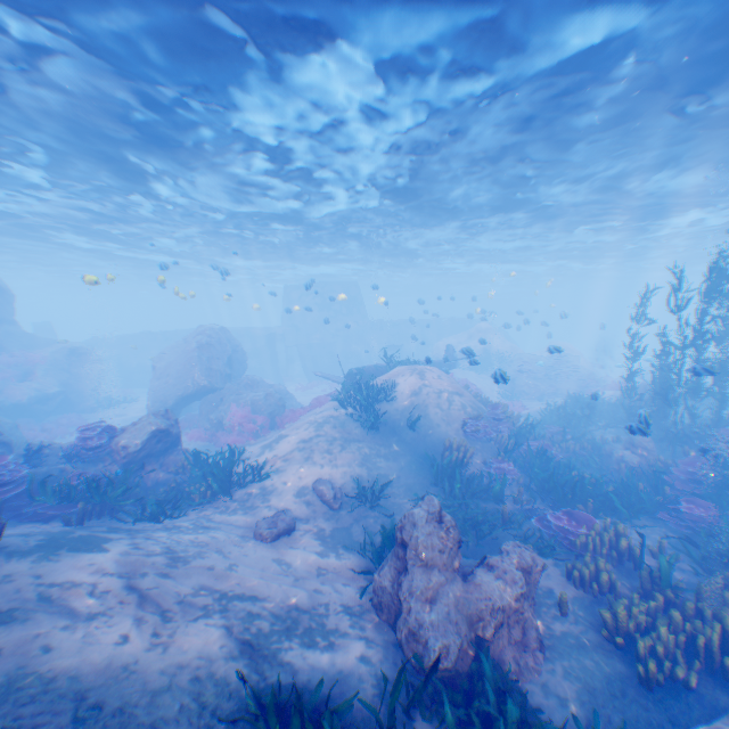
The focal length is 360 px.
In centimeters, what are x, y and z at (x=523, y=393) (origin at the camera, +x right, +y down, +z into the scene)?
(1247, 228, 2861)

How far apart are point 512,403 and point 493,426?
9.95 meters

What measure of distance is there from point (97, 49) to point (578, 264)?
46928mm

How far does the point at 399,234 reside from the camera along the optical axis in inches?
1101

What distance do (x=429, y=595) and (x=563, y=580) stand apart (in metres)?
3.92

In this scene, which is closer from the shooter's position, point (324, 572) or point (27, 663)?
point (27, 663)

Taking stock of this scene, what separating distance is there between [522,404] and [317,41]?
72.5 ft

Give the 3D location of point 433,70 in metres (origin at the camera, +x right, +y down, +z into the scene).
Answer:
(1.92, -8.19, 10.14)

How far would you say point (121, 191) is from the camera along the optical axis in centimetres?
1878

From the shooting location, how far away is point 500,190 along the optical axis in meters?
19.3

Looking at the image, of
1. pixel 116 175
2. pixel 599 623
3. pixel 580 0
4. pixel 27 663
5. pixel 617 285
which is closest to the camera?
pixel 27 663

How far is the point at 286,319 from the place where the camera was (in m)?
42.6

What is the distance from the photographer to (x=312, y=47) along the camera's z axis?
30.4 ft

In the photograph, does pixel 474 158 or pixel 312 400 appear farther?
pixel 312 400

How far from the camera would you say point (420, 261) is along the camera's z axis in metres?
39.7

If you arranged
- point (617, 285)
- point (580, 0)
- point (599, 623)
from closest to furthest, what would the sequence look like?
point (599, 623)
point (580, 0)
point (617, 285)

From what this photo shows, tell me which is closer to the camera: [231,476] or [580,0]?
[580,0]

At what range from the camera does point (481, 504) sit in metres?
11.4

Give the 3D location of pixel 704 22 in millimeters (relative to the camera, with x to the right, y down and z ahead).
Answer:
(8060, -8114, 8641)

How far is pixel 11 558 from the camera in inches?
224

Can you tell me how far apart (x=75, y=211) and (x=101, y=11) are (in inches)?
698

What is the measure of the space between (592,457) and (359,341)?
28.8m

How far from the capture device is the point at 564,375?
29.2 m
